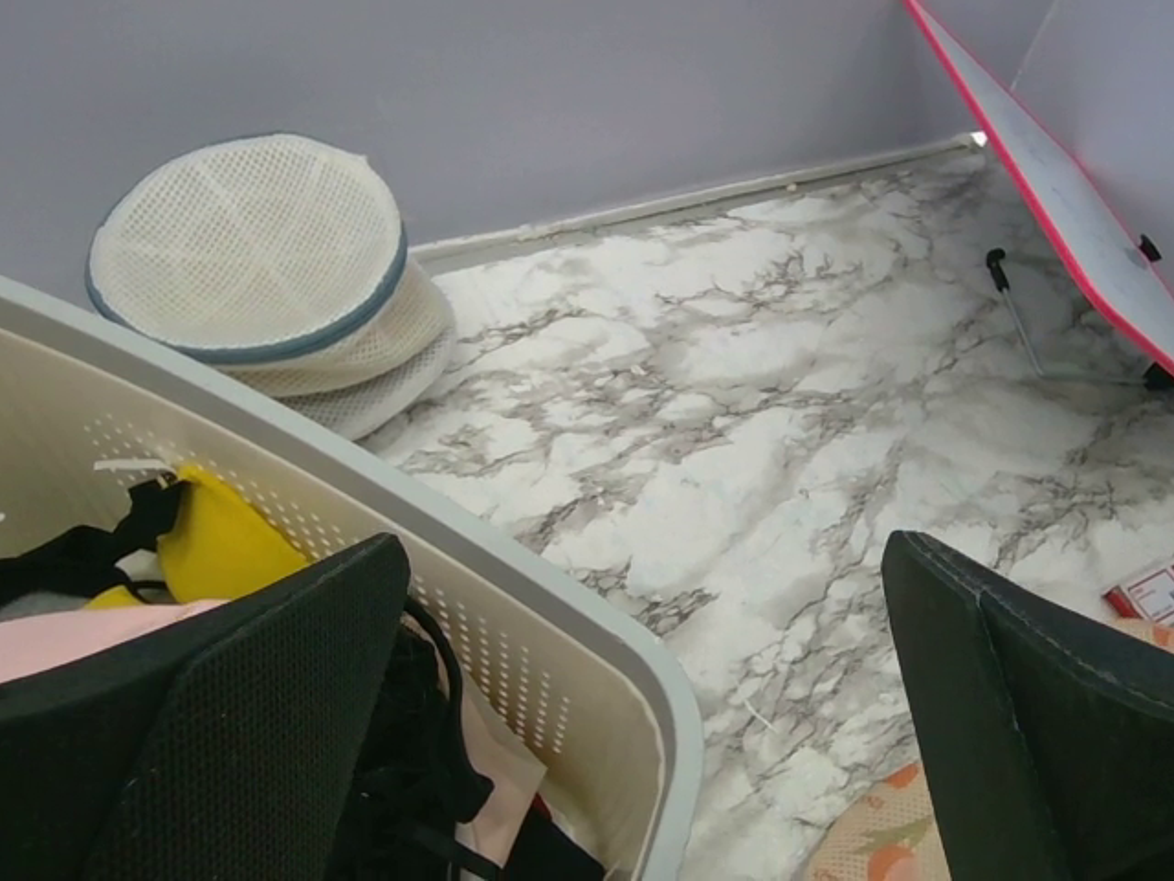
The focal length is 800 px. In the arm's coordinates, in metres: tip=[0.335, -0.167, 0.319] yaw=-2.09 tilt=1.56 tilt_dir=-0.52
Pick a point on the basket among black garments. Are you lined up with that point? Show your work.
Basket among black garments: at (430, 771)
Going straight down, the gripper lands at: (573, 851)
Gap right in the picture ≈ -0.056 m
Gap up in the picture ≈ 0.009 m
Picture right, in the arm's axes = (cos(yaw), sin(yaw)) = (cos(-2.09), sin(-2.09)) = (-0.496, -0.868)
Picture up, in the arm's axes = (-sin(yaw), cos(yaw)) = (0.868, -0.496)
Move = gap right × picture right + gap up × picture up = -0.056 × (-0.496, -0.868) + 0.009 × (0.868, -0.496) = (0.036, 0.044) m
Target = tip + move = (0.335, -0.167) + (0.036, 0.044) = (0.371, -0.123) m
Distance to move = √(0.036² + 0.044²) = 0.057 m
Lined up (within 0.02 m)? 0.057 ≥ 0.02, so no
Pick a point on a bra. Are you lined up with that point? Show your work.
Bra: at (8, 652)
Going straight down, the gripper lands at: (573, 851)
Gap right in the picture ≈ -0.210 m
Gap up in the picture ≈ 0.043 m
Picture right, in the arm's axes = (cos(yaw), sin(yaw)) = (cos(-2.09), sin(-2.09)) = (-0.496, -0.868)
Picture up, in the arm's axes = (-sin(yaw), cos(yaw)) = (0.868, -0.496)
Move = gap right × picture right + gap up × picture up = -0.210 × (-0.496, -0.868) + 0.043 × (0.868, -0.496) = (0.141, 0.161) m
Target = tip + move = (0.335, -0.167) + (0.141, 0.161) = (0.476, -0.006) m
Distance to move = √(0.141² + 0.161²) = 0.214 m
Lined up (within 0.02 m)? 0.214 ≥ 0.02, so no
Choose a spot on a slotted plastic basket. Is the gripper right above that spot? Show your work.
Slotted plastic basket: at (503, 606)
Going straight down, the gripper lands at: (573, 851)
Gap right in the picture ≈ -0.036 m
Gap up in the picture ≈ 0.057 m
Picture right, in the arm's axes = (cos(yaw), sin(yaw)) = (cos(-2.09), sin(-2.09)) = (-0.496, -0.868)
Picture up, in the arm's axes = (-sin(yaw), cos(yaw)) = (0.868, -0.496)
Move = gap right × picture right + gap up × picture up = -0.036 × (-0.496, -0.868) + 0.057 × (0.868, -0.496) = (0.067, 0.003) m
Target = tip + move = (0.335, -0.167) + (0.067, 0.003) = (0.402, -0.164) m
Distance to move = √(0.067² + 0.003²) = 0.067 m
Lined up (within 0.02 m)? 0.067 ≥ 0.02, so no
